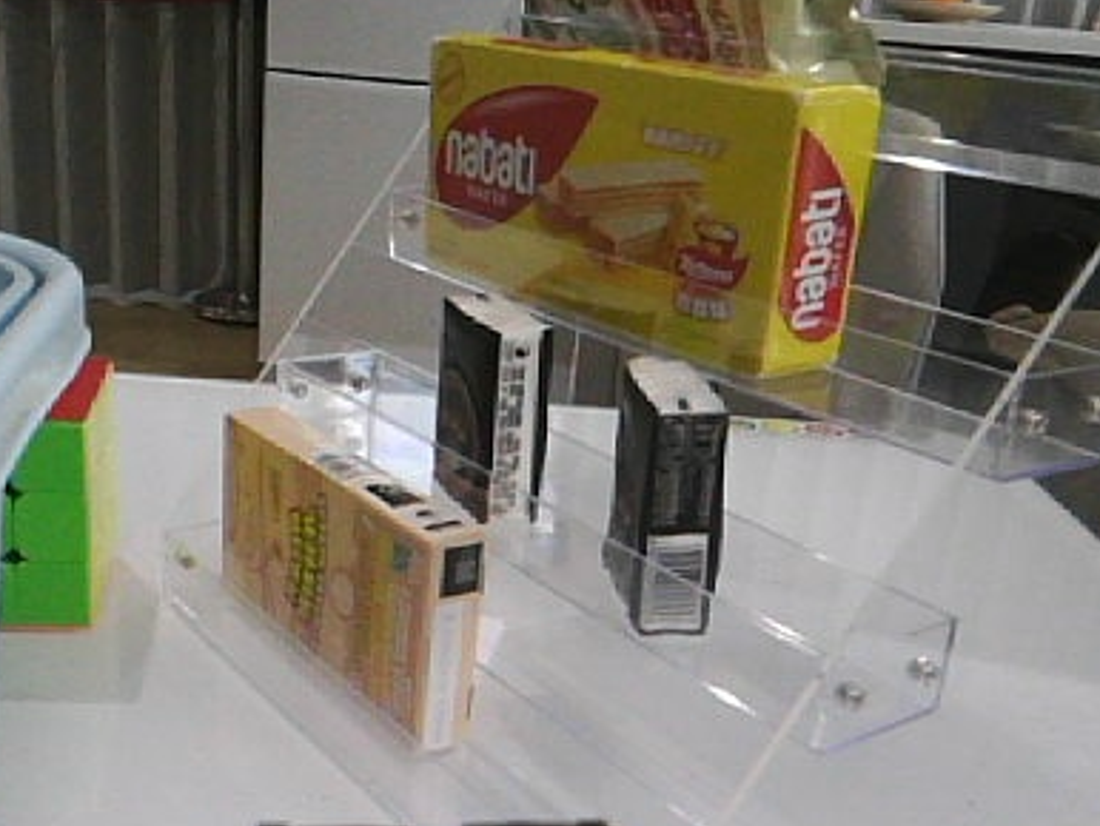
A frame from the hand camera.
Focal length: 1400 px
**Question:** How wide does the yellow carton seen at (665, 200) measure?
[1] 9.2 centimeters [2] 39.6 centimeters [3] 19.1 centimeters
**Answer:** 1

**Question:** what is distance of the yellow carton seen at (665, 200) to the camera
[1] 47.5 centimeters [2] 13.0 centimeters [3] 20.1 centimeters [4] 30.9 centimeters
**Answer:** 1

